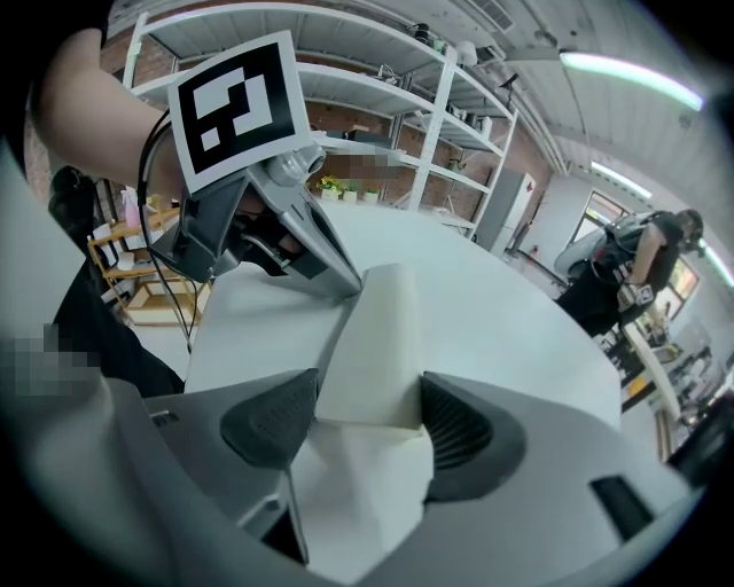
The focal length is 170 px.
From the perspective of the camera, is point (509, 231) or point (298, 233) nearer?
point (298, 233)

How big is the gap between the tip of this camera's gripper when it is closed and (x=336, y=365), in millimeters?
20

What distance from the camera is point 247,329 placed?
0.423 feet

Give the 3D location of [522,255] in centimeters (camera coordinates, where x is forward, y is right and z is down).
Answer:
(386.9, 424.4, -96.7)

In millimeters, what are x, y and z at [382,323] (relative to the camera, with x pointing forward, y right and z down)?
(139, 10, 28)

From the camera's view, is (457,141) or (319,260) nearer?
(319,260)

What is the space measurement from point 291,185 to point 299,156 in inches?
0.88

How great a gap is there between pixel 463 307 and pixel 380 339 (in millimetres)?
147

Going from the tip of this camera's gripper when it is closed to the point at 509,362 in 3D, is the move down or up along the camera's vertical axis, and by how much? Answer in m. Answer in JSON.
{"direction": "down", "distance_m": 0.029}

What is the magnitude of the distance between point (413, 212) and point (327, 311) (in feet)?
1.992

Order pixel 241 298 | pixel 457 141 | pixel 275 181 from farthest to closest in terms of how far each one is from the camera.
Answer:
pixel 457 141, pixel 241 298, pixel 275 181

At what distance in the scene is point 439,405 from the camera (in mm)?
72

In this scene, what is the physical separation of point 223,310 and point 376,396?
0.517 ft

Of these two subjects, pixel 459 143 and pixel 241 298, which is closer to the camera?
pixel 241 298

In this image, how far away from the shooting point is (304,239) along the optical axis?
0.334 feet

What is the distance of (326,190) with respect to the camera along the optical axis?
3.802ft

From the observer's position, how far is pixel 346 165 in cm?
143.5

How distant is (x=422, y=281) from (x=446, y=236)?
292 millimetres

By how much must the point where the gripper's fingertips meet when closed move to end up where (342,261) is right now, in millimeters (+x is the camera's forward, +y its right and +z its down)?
(36, -16, -76)

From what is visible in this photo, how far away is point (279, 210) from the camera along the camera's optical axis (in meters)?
0.084

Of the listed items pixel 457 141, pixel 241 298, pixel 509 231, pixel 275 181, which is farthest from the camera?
pixel 509 231

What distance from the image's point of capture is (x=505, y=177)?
186.9cm

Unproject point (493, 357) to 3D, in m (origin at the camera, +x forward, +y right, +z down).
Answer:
(0.157, 0.134, 0.073)

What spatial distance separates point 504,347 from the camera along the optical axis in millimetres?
170

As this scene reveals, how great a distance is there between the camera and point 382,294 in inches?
6.56

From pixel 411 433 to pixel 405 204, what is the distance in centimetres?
160.1

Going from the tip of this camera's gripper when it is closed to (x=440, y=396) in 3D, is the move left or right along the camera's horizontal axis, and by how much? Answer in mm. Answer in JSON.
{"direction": "right", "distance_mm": 41}
